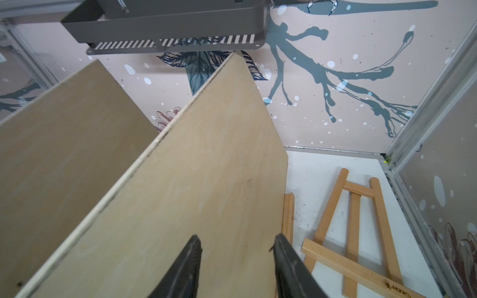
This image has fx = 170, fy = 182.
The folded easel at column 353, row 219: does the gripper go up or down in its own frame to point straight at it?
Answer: Down.
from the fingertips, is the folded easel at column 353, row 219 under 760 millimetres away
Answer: Yes.
